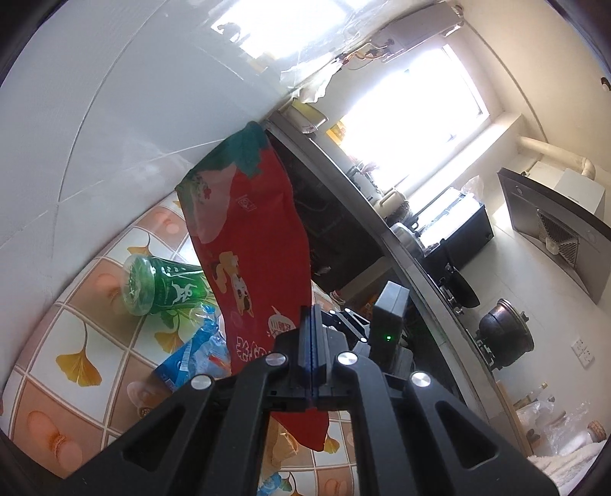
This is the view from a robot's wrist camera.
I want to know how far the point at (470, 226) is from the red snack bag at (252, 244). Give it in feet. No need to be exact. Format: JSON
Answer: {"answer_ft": 5}
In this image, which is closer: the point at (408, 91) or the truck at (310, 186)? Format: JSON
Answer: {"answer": null}
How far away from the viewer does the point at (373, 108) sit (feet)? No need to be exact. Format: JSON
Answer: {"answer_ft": 5}
